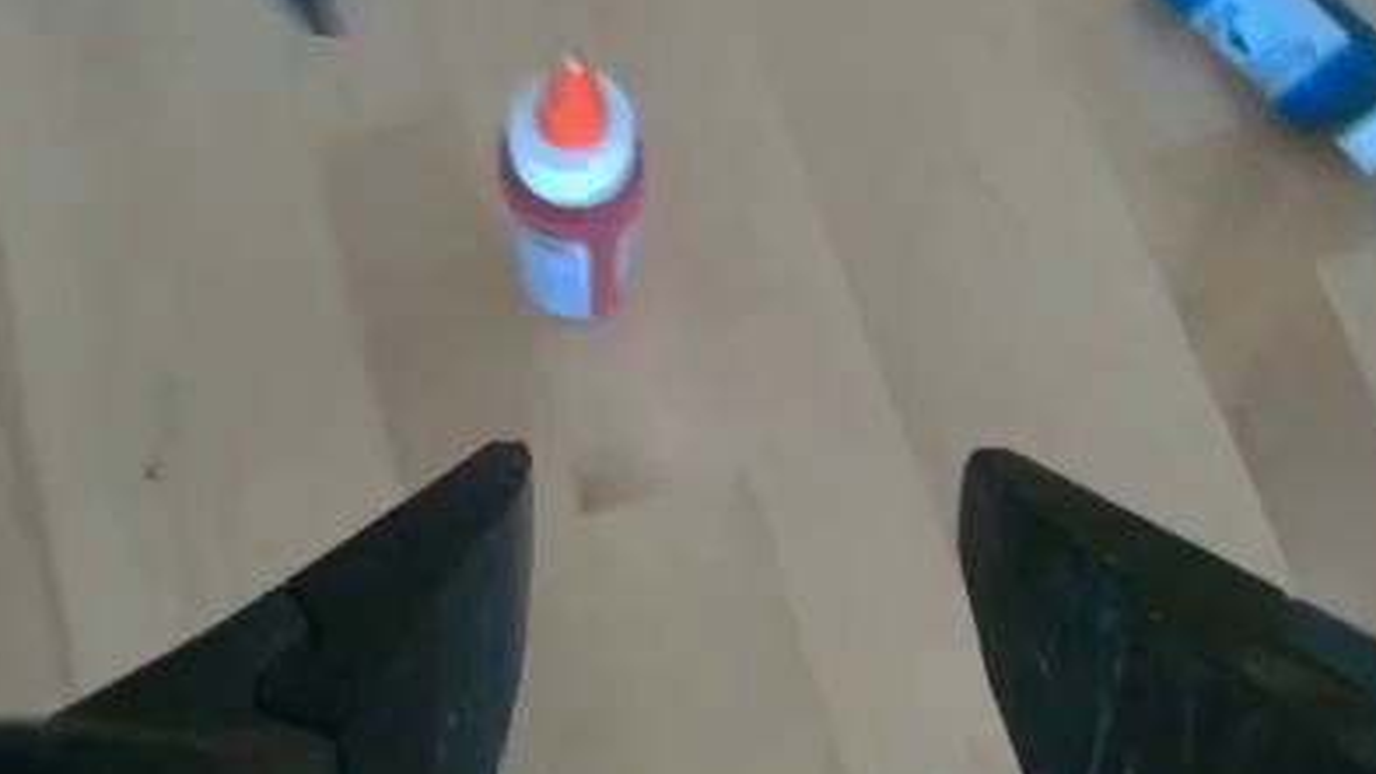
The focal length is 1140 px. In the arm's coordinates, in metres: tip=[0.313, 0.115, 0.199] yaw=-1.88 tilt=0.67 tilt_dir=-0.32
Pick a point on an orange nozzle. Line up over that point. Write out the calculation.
Orange nozzle: pixel (568, 113)
Going straight down, the gripper lands at: (672, 635)
Error right in the picture: about -0.026 m
Error up in the picture: about 0.103 m
Picture right, in the arm's axes = (cos(yaw), sin(yaw)) = (cos(-1.88), sin(-1.88)) = (-0.304, -0.953)
Picture up, in the arm's axes = (-sin(yaw), cos(yaw)) = (0.953, -0.304)
Move = error right * picture right + error up * picture up = -0.026 * (-0.304, -0.953) + 0.103 * (0.953, -0.304) = (0.106, -0.007) m
Target = tip + move = (0.313, 0.115) + (0.106, -0.007) = (0.419, 0.108) m
Length of the move = sqrt(0.106^2 + (-0.007)^2) = 0.106 m
Lined up before the move (within 0.02 m)? 0.106 >= 0.02, so no
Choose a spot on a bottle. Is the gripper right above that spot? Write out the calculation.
Bottle: pixel (1325, 64)
Going straight down, the gripper lands at: (672, 635)
Error right in the picture: about 0.192 m
Error up in the picture: about 0.161 m
Picture right, in the arm's axes = (cos(yaw), sin(yaw)) = (cos(-1.88), sin(-1.88)) = (-0.304, -0.953)
Picture up, in the arm's axes = (-sin(yaw), cos(yaw)) = (0.953, -0.304)
Move = error right * picture right + error up * picture up = 0.192 * (-0.304, -0.953) + 0.161 * (0.953, -0.304) = (0.095, -0.232) m
Target = tip + move = (0.313, 0.115) + (0.095, -0.232) = (0.408, -0.117) m
Length of the move = sqrt(0.095^2 + (-0.232)^2) = 0.251 m
Lined up (within 0.02 m)? 0.251 >= 0.02, so no
